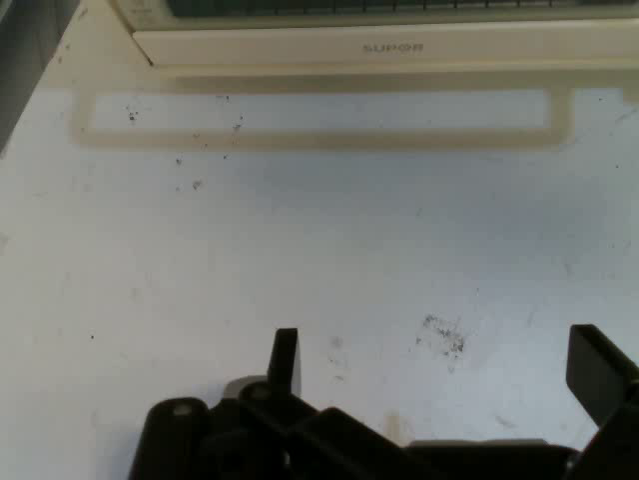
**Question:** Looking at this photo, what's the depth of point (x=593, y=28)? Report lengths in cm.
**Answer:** 38.5 centimetres.

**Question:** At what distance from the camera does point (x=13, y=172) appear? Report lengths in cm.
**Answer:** 46.3 centimetres.

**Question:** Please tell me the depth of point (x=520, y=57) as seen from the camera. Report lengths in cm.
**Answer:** 41.3 centimetres.

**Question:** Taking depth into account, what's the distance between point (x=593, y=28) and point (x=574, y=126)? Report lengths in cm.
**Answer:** 6.7 centimetres.

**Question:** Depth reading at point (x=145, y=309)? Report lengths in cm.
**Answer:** 42.0 centimetres.

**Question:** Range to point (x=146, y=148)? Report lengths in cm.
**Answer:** 45.7 centimetres.

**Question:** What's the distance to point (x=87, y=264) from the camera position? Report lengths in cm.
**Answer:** 43.4 centimetres.

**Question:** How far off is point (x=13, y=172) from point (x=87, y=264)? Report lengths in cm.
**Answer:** 10.0 centimetres.

